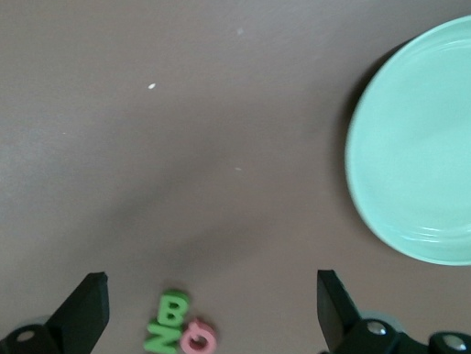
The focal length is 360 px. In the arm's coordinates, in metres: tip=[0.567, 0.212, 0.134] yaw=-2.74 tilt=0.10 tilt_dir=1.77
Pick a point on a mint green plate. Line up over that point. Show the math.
Mint green plate: at (436, 149)
Where the gripper would land: (224, 182)
Error right in the picture ≈ 0.177 m
Error up in the picture ≈ 0.028 m
Picture right, in the arm's axes = (cos(yaw), sin(yaw)) = (cos(-2.74), sin(-2.74)) = (-0.920, -0.391)
Picture up, in the arm's axes = (-sin(yaw), cos(yaw)) = (0.391, -0.920)
Move = error right × picture right + error up × picture up = 0.177 × (-0.920, -0.391) + 0.028 × (0.391, -0.920) = (-0.152, -0.095) m
Goal = tip + move = (0.567, 0.212) + (-0.152, -0.095) = (0.415, 0.117) m
Length of the move = √((-0.152)² + (-0.095)²) = 0.179 m
Lined up before moving (within 0.02 m)? 0.179 ≥ 0.02, so no
